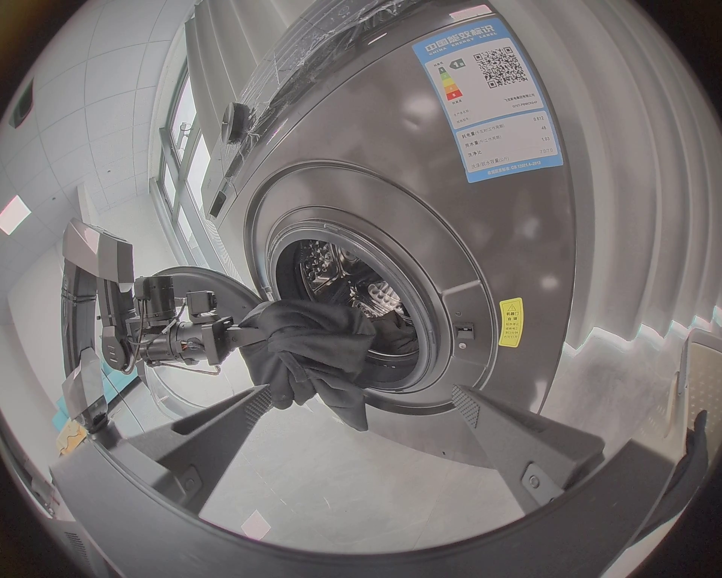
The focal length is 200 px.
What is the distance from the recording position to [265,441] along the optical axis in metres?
0.607

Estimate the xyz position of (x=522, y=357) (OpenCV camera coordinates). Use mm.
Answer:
(158, 67, 151)

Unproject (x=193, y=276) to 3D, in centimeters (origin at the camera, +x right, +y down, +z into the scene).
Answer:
(-35.1, -2.6, 33.0)

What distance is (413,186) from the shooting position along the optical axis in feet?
0.451

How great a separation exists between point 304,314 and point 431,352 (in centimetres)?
17.6

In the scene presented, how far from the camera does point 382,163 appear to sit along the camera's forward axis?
0.139 meters

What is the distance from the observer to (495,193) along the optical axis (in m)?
0.108

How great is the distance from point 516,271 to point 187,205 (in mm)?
2997

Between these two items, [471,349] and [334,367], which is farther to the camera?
[334,367]

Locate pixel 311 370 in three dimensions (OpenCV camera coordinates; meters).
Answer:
(-0.074, 0.122, 0.272)

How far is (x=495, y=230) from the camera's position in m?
0.120

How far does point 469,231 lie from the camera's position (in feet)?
0.431

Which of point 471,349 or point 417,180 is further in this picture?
point 471,349

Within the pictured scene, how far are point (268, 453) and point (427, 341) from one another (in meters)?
0.779

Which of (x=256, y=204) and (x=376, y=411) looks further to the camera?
(x=376, y=411)

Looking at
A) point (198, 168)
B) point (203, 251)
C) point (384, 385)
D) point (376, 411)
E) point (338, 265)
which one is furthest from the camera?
point (203, 251)

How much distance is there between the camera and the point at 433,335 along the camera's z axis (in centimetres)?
20.9

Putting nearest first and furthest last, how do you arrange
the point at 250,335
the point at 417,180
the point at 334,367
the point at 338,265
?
the point at 417,180 → the point at 250,335 → the point at 334,367 → the point at 338,265

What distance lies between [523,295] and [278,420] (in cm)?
92.3

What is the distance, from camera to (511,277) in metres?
0.128

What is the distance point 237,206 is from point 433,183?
31.7cm

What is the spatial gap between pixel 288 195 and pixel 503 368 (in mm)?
316

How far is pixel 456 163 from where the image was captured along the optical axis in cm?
11.1
